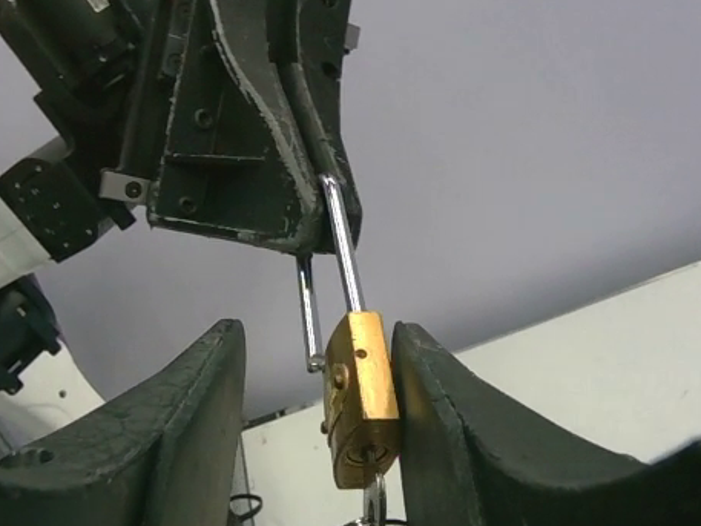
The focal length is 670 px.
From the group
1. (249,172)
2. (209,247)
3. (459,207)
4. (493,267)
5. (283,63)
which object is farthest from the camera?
(493,267)

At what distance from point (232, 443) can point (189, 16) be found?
0.16m

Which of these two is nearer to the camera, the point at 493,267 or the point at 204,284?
the point at 204,284

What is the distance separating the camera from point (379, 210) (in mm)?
832

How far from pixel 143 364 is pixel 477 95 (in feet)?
1.76

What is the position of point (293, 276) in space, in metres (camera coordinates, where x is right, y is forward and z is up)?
(-0.073, 0.846, -0.017)

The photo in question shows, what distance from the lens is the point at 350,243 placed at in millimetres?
167

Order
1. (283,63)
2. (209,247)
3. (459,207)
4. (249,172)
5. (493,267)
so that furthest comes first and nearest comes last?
(493,267), (459,207), (209,247), (283,63), (249,172)

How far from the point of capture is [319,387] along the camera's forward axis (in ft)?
3.09

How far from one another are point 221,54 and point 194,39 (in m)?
0.02

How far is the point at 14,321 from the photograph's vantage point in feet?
1.70

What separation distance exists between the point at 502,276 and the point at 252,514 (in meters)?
0.45

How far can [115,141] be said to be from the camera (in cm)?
32.3

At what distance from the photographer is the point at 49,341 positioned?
54.1 cm

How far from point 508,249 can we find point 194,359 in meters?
0.83

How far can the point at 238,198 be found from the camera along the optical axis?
206 millimetres

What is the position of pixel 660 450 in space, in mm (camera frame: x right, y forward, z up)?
(326, 712, -197)

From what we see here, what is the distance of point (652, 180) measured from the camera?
91.0cm

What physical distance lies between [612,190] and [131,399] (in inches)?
35.48

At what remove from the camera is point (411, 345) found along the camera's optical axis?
12.6 centimetres

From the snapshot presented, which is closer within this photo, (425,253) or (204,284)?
(204,284)

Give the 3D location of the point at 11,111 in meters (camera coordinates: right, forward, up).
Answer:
(-0.345, 0.661, 0.154)

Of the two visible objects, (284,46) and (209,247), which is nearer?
(284,46)
